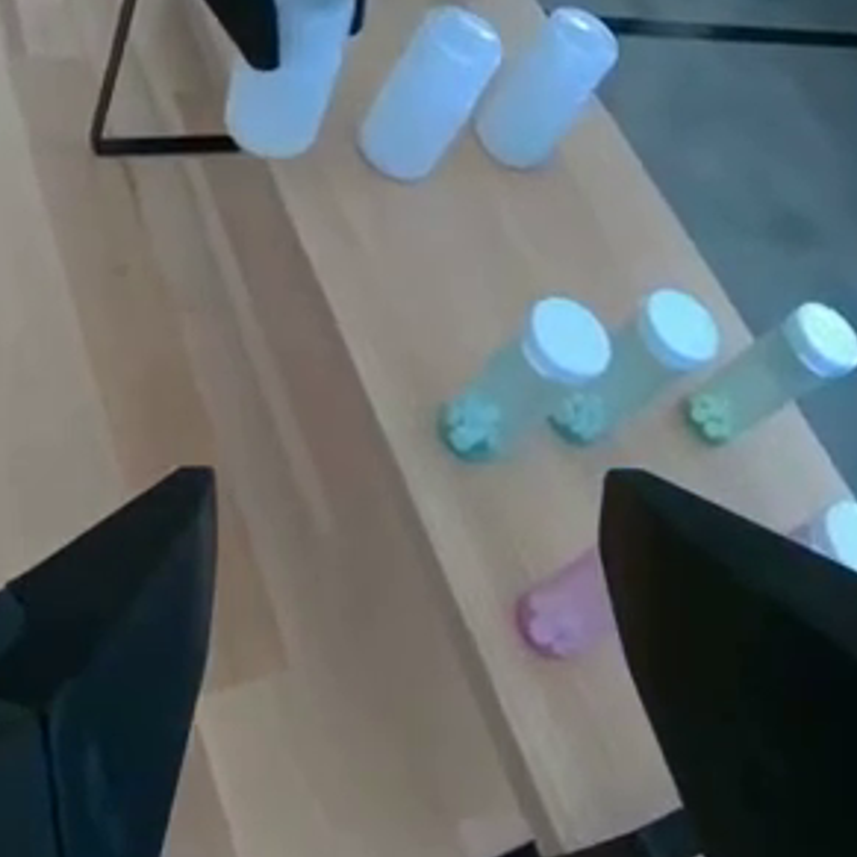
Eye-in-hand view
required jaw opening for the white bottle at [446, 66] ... 0.03 m
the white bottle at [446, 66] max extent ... 0.07 m
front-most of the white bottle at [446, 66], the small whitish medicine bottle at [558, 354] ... the small whitish medicine bottle
